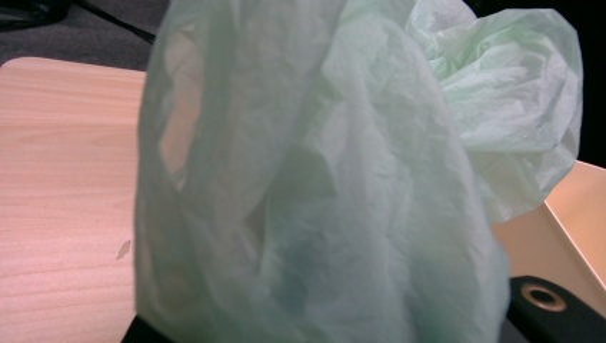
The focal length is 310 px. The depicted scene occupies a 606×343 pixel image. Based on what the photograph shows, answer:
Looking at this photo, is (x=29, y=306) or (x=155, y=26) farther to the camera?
(x=155, y=26)

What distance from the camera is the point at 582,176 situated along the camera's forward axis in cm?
29.2

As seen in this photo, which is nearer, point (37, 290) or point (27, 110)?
point (37, 290)

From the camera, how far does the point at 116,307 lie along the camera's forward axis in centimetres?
20.7

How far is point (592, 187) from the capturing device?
29.0cm

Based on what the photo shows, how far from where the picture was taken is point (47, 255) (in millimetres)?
208

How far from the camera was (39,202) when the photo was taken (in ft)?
0.743

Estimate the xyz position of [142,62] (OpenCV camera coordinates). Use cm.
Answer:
(-66.5, -45.4, 128.4)

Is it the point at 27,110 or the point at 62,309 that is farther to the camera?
the point at 27,110

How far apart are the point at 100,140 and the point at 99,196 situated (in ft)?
0.197

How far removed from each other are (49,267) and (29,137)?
11.9 cm

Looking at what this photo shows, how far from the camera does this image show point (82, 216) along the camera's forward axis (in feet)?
0.762

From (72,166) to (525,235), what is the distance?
350 mm

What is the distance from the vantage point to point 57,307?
0.635 ft

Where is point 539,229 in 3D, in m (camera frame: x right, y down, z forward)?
(0.161, 0.040, 0.208)

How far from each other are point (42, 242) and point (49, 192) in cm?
4.2

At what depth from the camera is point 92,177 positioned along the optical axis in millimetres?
254
